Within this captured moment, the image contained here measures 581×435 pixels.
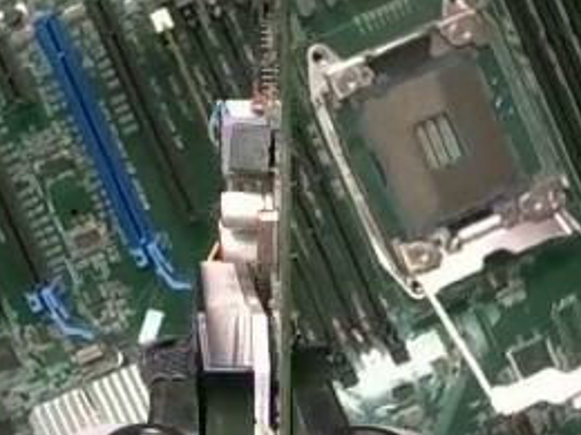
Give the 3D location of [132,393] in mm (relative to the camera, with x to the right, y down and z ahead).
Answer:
(-58, 64, 328)

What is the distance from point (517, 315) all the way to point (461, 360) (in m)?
0.027

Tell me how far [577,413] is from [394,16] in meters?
0.167

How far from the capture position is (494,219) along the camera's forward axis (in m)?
0.340

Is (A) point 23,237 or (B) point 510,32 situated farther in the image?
(B) point 510,32

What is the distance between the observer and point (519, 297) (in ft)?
1.154

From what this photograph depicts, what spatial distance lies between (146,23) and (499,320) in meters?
0.175

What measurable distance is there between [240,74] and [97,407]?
0.134 metres

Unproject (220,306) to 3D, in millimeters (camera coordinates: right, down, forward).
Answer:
(-12, 15, 153)

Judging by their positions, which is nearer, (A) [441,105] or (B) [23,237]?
(B) [23,237]

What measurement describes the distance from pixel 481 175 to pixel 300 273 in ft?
0.254

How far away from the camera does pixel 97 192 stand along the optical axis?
1.064 ft

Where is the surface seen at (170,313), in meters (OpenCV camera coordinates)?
(-0.045, 0.036, 0.333)

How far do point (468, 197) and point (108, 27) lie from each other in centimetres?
14.8

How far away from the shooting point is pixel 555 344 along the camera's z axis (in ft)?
1.167

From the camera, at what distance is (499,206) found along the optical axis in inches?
13.53

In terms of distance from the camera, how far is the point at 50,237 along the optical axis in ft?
1.063

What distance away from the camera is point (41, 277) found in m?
0.316

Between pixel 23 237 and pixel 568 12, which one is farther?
pixel 568 12

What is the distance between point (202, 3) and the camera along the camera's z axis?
31.6 cm

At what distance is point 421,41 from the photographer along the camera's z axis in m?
0.333
